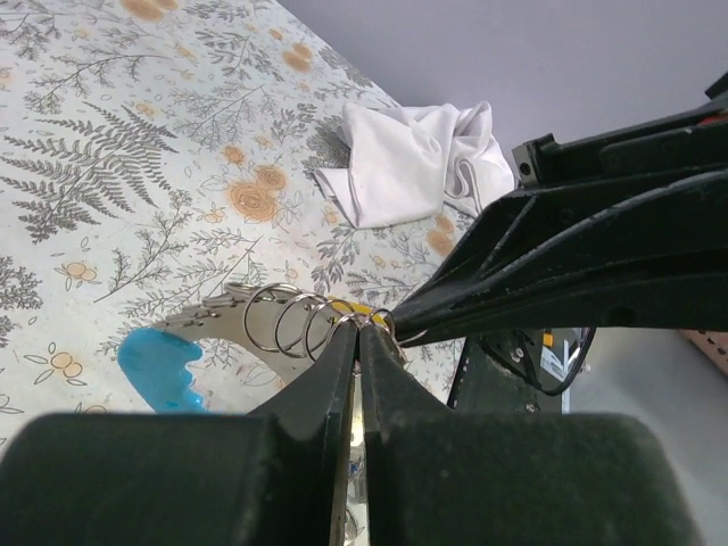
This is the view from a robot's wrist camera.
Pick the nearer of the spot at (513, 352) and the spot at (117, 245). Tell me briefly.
The spot at (117, 245).

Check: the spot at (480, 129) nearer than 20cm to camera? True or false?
False.

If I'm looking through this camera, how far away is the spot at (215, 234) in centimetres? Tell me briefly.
Around 33.9cm.

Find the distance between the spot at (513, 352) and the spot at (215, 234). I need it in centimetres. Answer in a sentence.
I get 29.9cm.

